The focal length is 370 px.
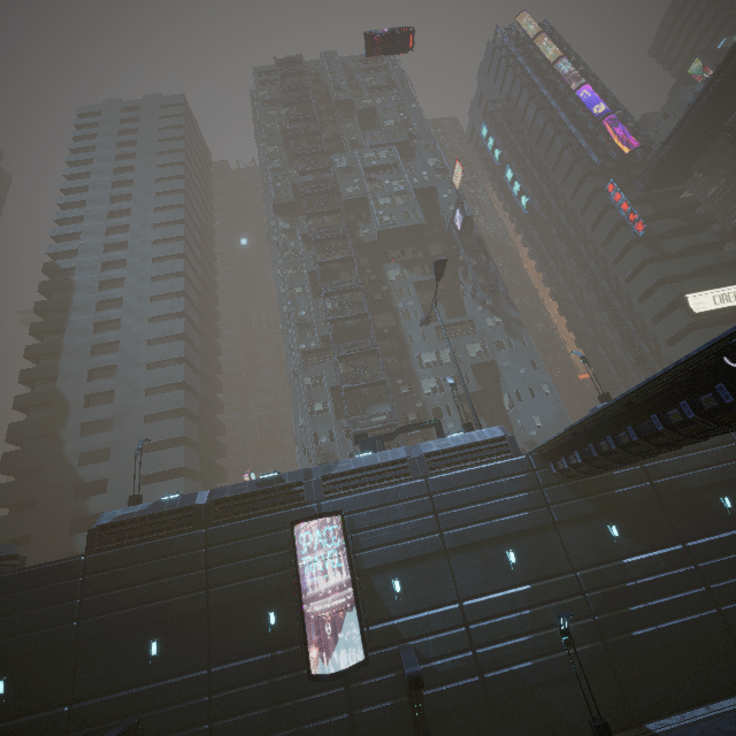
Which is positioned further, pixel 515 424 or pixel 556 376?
pixel 556 376

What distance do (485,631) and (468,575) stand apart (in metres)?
2.35

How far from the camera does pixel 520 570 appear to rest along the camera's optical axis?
18516mm

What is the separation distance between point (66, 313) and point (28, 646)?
37474mm

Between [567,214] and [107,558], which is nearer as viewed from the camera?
[107,558]

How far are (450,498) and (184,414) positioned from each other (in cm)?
3043

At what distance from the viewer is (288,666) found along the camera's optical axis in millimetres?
16688

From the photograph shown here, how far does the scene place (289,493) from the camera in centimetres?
2050

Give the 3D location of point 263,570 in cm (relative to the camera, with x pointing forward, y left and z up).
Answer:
(1836, 519, -1013)

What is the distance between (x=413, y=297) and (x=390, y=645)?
33.8 meters

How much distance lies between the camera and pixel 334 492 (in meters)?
20.5

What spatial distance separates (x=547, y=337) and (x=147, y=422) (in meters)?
64.3

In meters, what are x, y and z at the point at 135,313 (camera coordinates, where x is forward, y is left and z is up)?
(42.09, 26.64, 6.25)

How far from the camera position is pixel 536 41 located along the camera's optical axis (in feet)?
201

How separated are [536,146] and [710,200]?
85.3 ft

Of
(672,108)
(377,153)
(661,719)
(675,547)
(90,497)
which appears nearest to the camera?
(661,719)

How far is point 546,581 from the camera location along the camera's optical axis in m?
18.2

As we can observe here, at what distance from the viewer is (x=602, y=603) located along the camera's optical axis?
58.2ft

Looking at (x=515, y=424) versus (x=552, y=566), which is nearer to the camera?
(x=552, y=566)

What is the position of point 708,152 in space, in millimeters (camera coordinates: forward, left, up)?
(43781, -40566, 25653)

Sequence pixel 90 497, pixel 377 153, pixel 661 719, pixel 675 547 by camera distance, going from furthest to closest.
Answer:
pixel 377 153 > pixel 90 497 > pixel 675 547 > pixel 661 719

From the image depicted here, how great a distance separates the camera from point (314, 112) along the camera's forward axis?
180 ft

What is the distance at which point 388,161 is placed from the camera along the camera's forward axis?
49.2 m
